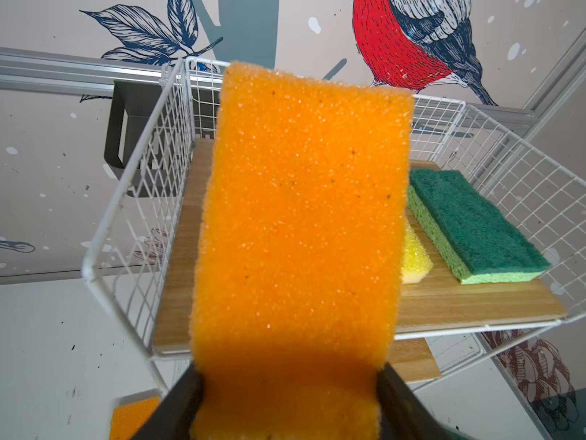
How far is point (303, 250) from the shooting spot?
0.256 feet

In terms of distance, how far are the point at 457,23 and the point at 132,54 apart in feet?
1.692

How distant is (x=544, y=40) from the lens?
1.505 ft

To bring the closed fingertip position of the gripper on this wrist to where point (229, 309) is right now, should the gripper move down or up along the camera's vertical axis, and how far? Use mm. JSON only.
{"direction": "up", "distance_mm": 23}

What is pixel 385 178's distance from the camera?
0.266 feet

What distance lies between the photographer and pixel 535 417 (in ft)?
1.862

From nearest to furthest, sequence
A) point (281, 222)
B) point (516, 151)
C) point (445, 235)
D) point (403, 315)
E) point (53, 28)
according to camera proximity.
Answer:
point (281, 222)
point (403, 315)
point (445, 235)
point (53, 28)
point (516, 151)

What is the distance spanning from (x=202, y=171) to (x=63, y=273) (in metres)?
0.573

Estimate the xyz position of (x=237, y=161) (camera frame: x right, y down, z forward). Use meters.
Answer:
(-0.018, -0.018, 0.078)

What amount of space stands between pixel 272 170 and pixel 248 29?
37.6cm

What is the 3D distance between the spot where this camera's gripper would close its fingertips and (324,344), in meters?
0.025

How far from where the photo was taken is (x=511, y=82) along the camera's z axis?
506 mm

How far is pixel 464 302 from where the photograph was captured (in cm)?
18.1

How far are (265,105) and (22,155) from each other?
0.534m

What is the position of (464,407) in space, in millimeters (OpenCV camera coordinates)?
(357, 365, 530)

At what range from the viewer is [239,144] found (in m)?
0.078

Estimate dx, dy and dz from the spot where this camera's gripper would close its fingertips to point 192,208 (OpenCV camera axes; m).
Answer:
(-0.074, -0.058, 0.091)

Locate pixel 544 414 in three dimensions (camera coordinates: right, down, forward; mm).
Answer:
(565, 408, 577)

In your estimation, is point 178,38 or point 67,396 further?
point 67,396

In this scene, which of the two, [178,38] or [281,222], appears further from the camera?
[178,38]

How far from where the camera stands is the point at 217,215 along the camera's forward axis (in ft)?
0.252

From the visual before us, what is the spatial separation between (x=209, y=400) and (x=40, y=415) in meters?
0.550

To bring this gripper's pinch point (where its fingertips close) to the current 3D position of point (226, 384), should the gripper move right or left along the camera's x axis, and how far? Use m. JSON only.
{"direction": "left", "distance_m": 0.018}

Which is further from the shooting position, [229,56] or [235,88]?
[229,56]

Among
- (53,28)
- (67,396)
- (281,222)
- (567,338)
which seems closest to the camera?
(281,222)

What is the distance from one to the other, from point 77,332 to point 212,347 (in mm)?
588

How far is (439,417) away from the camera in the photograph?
510mm
